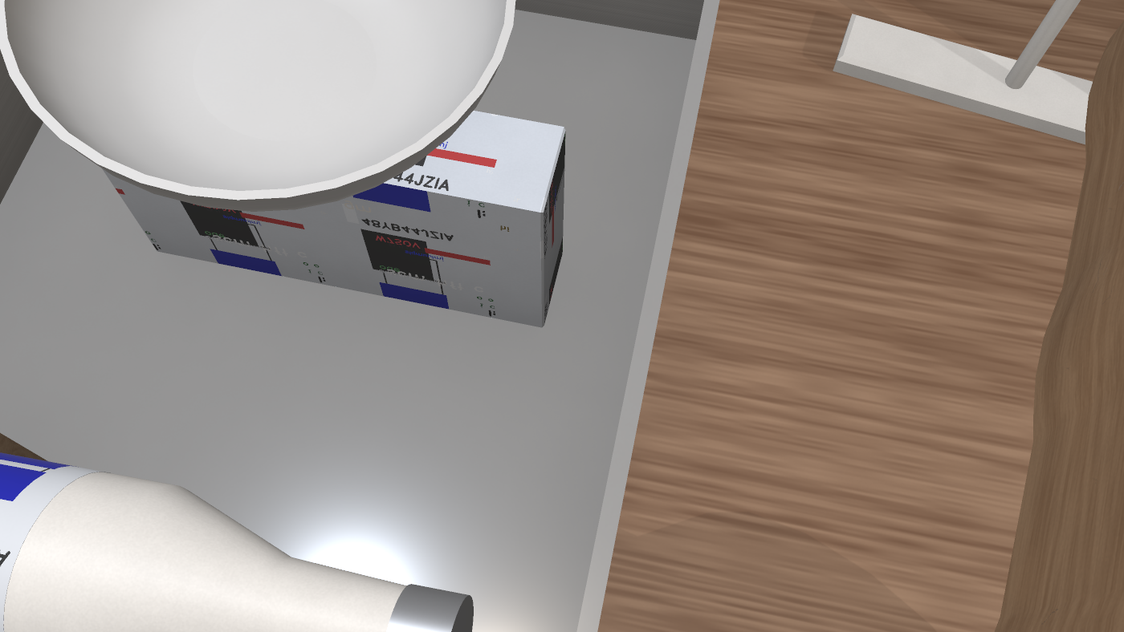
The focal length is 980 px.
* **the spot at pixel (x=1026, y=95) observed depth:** 45 centimeters
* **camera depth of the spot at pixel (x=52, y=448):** 39 centimeters
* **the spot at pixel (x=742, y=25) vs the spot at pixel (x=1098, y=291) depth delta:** 26 centimeters
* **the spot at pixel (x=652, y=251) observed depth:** 43 centimeters
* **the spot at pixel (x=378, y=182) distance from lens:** 30 centimeters
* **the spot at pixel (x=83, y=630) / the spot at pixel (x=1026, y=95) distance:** 43 centimeters
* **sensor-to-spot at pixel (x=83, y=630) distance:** 26 centimeters
